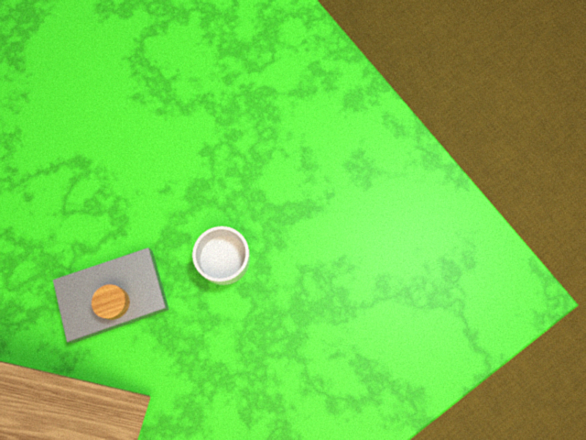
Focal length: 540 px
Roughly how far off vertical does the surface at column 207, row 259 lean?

90°.

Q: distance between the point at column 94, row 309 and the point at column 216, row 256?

0.123 meters.

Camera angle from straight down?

16°.

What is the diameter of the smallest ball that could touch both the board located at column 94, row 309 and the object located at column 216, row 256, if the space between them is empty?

0.040 meters.

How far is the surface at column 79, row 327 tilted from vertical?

90°.

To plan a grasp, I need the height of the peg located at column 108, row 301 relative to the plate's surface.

0.015 meters.

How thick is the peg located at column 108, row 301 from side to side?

0.031 meters.

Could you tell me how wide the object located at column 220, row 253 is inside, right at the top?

0.048 meters.

